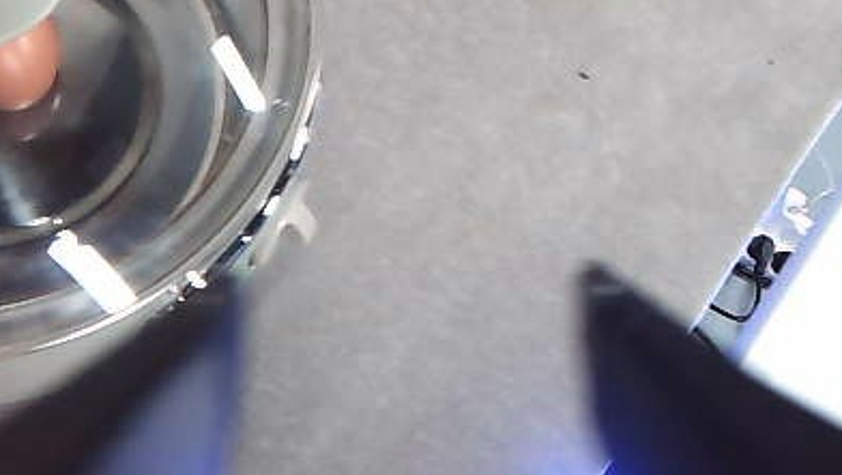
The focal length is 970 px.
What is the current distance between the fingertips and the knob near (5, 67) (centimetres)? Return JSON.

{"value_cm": 30}

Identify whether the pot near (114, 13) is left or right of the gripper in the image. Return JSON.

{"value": "left"}

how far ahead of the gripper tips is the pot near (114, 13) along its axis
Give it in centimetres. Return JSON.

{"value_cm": 33}

